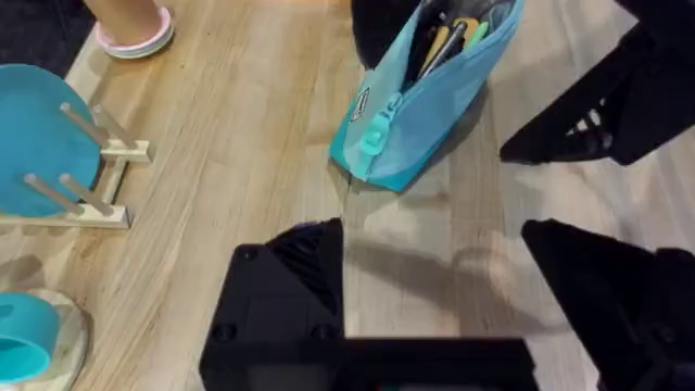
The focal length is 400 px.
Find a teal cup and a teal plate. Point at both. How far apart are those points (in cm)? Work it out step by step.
Teal cup: pixel (29, 319), depth ≈ 23.6 cm
Teal plate: pixel (49, 150), depth ≈ 31.3 cm
Difference across the image ≈ 12.0 cm
Depth difference = 31.3 - 23.6 = 7.7 cm
Total distance = sqrt(difference across the image^2 + depth difference^2) = sqrt(12.0^2 + 7.7^2) = 14.3 cm
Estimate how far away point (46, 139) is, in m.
0.311
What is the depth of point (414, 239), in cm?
33.3
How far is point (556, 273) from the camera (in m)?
0.140
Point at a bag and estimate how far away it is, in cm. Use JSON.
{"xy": [399, 120], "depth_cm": 29.3}
